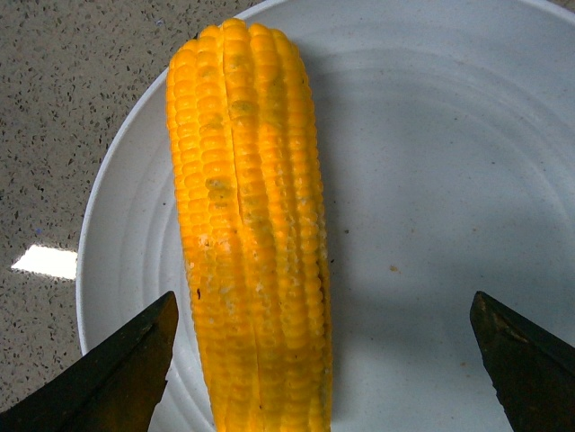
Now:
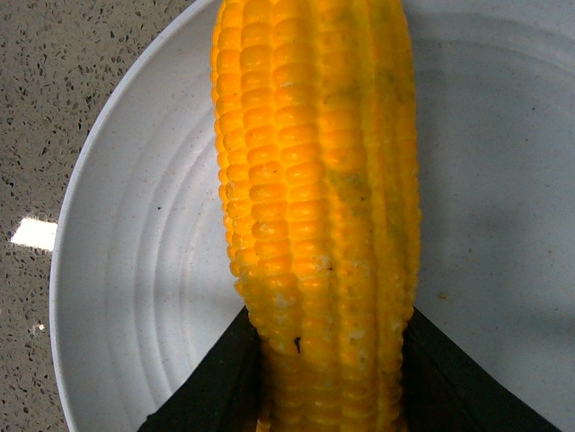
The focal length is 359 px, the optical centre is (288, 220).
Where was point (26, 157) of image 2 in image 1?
[55, 166]
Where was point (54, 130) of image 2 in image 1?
[79, 145]
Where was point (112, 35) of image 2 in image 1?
[128, 69]
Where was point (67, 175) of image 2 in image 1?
[89, 181]
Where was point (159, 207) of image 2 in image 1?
[164, 203]
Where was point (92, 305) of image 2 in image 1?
[109, 282]
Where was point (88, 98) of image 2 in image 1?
[107, 118]
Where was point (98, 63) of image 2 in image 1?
[116, 91]
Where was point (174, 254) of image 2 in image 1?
[176, 241]
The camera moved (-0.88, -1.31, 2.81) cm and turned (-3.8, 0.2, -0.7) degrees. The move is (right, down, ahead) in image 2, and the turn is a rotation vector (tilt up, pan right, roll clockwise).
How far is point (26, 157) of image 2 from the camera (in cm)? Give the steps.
Same point in image 1: (55, 166)
Lens distortion: small
Corrected for the turn = (55, 166) rotated by (3.8, -0.2, 0.7) degrees = (51, 138)
Disparity in x = 51 - 26 = 25 px
Pixels from centre = 51 - 288 = -237 px
Depth = (focal length * move right - pixels from centre * move ahead) / disparity = (359 * (-0.88) - (-237) * 2.81) / 25 = (-315.92 - (-665.97)) / 25 = 350.05 / 25 = 14.0 cm
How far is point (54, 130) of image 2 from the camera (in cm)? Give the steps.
Same point in image 1: (79, 145)
Lens distortion: small
Corrected for the turn = (79, 145) rotated by (3.8, -0.2, 0.7) degrees = (75, 117)
Disparity in x = 75 - 54 = 21 px
Pixels from centre = 75 - 288 = -213 px
Depth = (focal length * move right - pixels from centre * move ahead) / disparity = (359 * (-0.88) - (-213) * 2.81) / 21 = (-315.92 - (-598.53)) / 21 = 282.61 / 21 = 13.5 cm
